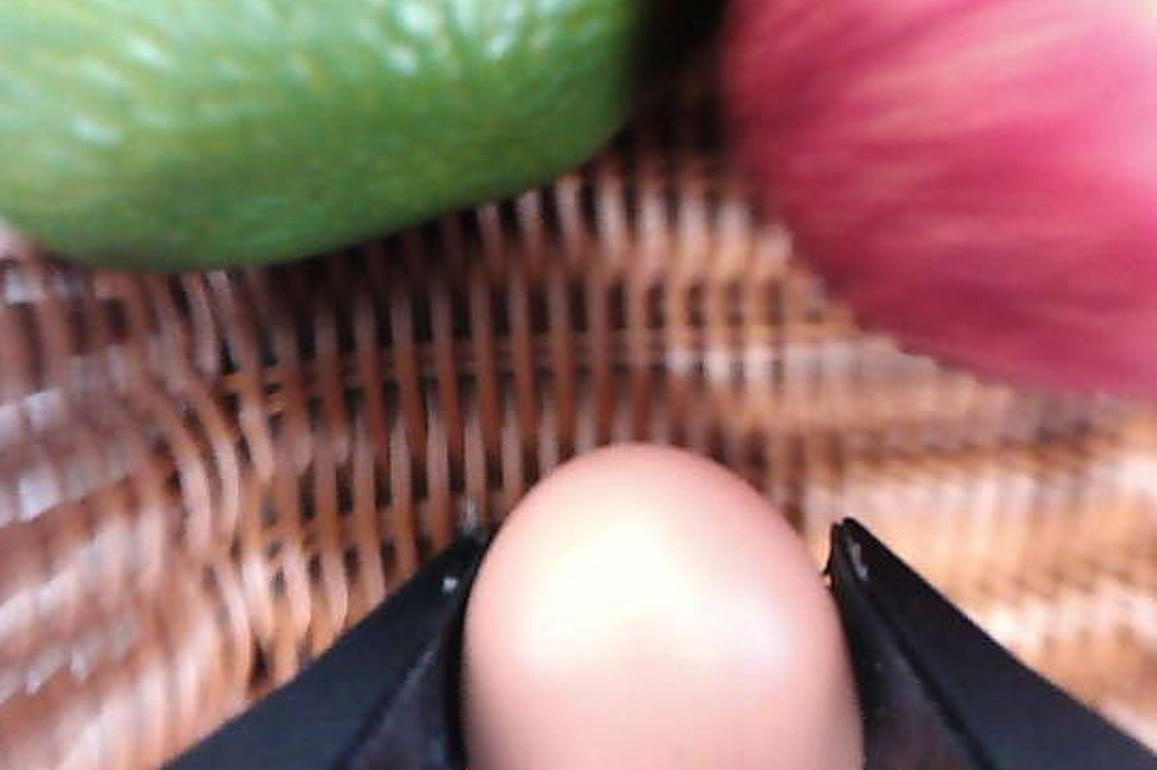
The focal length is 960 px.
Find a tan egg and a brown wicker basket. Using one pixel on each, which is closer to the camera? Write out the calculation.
Tan egg: at (658, 685), depth ≈ 9.5 cm
Brown wicker basket: at (213, 458), depth ≈ 13.1 cm
Compare the depths: 9.5 < 13.1
Closer to the camera: tan egg
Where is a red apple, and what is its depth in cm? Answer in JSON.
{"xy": [1021, 60], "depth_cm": 6.0}
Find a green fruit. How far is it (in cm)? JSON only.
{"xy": [266, 37], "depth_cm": 7.5}
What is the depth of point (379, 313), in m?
0.132
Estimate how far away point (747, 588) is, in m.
0.099
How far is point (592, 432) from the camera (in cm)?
13.5
